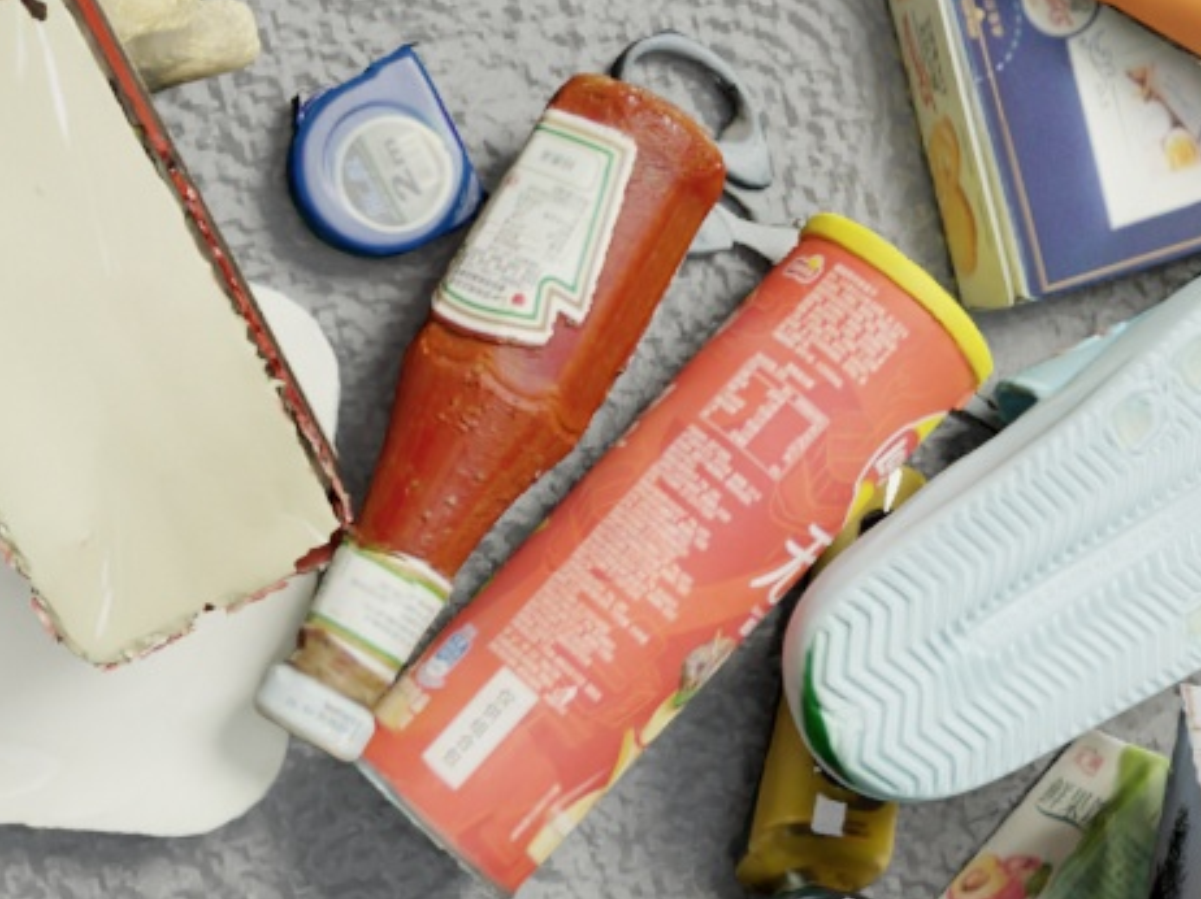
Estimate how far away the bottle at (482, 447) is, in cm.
67.8
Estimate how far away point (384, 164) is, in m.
0.69
